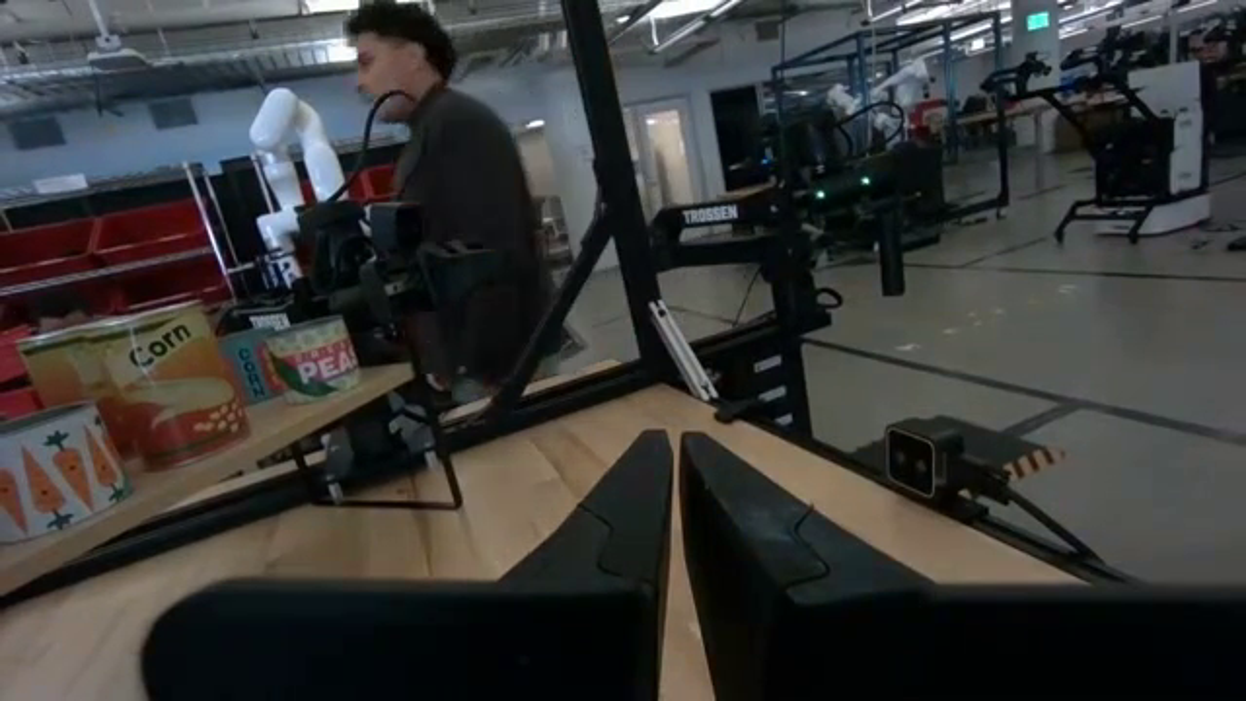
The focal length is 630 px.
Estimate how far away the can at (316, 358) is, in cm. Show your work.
Actual size ≈ 6.6 cm
Edge pixels: (276, 373), (351, 346)
Size in pixels = √((351 − 276)² + (373 − 346)²) = 80 px
Depth = focal length × actual size ÷ size in pixels = 630 × 6.6 ÷ 80 = 52.0 cm
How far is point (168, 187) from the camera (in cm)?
423.2
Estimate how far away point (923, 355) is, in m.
3.062
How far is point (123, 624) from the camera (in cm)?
52.8
